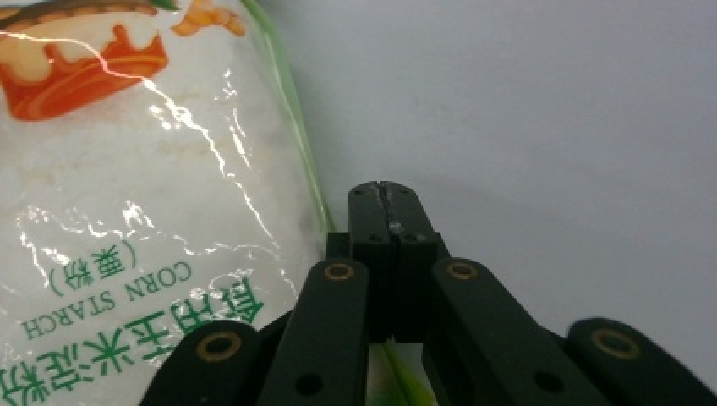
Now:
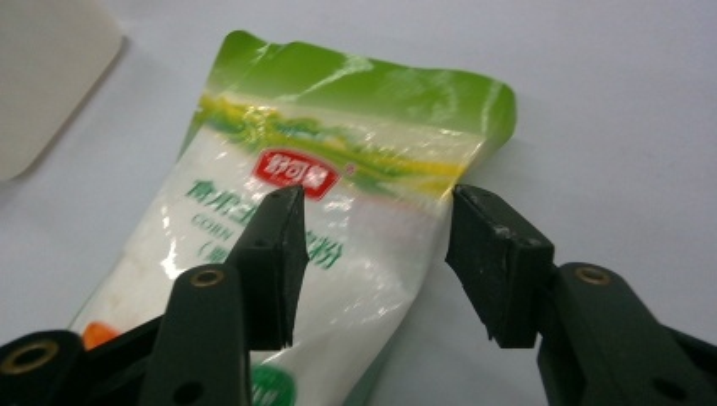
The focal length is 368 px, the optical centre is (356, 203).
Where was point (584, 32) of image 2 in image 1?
out of view
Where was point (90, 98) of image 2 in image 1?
out of view
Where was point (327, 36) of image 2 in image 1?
out of view
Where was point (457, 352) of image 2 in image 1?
hidden
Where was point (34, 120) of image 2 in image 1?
out of view
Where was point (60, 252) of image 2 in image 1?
out of view
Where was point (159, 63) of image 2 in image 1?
out of view
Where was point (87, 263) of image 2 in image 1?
out of view
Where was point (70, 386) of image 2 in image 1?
on the gripper
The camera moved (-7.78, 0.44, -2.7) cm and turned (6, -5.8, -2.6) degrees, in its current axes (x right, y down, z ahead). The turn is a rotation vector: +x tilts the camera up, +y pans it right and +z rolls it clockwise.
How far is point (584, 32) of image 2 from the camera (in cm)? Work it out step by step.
Same point in image 1: out of view, so can't triangulate
Estimated depth ≈ 17.7 cm
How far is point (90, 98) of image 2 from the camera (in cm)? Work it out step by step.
Same point in image 1: out of view, so can't triangulate
Estimated depth ≈ 24.5 cm
